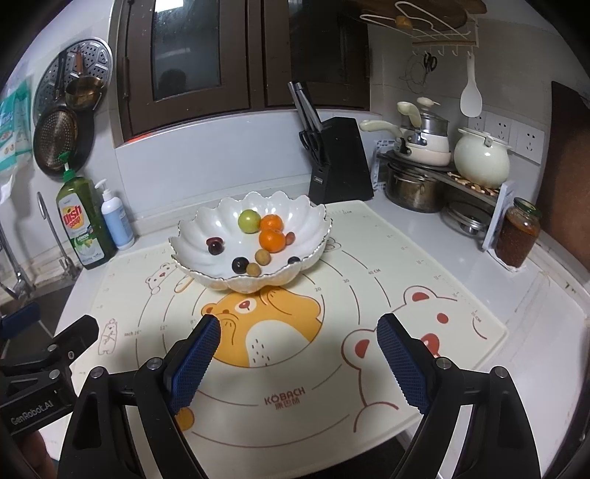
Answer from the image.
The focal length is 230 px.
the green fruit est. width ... 5 centimeters
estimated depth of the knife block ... 51 centimeters
